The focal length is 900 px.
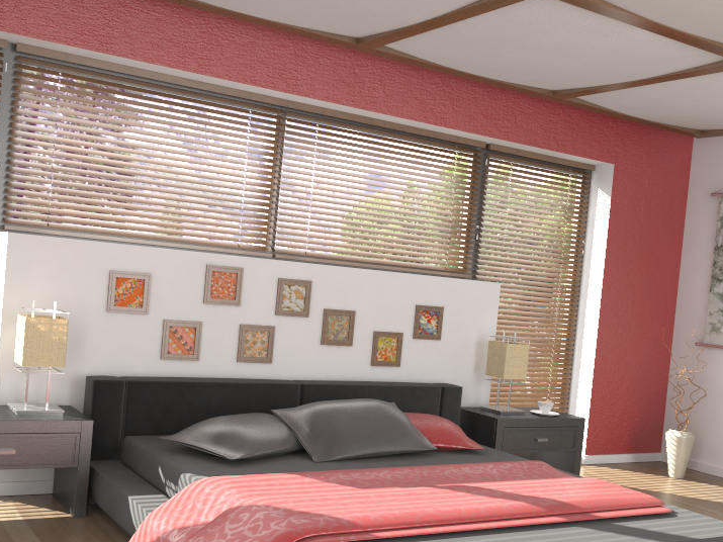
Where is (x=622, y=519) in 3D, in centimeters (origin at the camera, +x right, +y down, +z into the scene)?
(100, 95, 338)

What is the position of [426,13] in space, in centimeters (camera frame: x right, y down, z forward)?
(29, -116, 411)

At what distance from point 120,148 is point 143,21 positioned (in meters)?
0.63

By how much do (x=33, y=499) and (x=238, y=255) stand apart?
5.47ft

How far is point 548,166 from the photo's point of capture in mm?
6144

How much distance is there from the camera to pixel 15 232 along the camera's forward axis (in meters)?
4.40

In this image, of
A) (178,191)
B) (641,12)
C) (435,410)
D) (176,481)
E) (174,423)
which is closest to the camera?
(176,481)

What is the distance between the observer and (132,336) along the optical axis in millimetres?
4400

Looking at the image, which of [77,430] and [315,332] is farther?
[315,332]

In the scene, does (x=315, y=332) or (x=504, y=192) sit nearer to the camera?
(x=315, y=332)

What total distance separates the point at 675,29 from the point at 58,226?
9.99 ft

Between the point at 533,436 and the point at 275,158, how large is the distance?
2.20 metres

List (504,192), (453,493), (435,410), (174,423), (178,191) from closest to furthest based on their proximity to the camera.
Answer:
(453,493), (174,423), (178,191), (435,410), (504,192)

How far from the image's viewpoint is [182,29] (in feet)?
15.0

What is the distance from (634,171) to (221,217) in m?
3.06

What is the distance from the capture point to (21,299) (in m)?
4.13

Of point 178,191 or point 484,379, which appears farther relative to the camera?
point 484,379

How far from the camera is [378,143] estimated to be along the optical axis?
17.8 ft

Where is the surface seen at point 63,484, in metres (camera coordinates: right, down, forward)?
(-1.34, 0.96, 4.03)

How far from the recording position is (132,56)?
4461 mm

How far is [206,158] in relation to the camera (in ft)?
15.9

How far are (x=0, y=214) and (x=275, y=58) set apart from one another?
1616mm

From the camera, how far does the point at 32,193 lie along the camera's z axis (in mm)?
4410
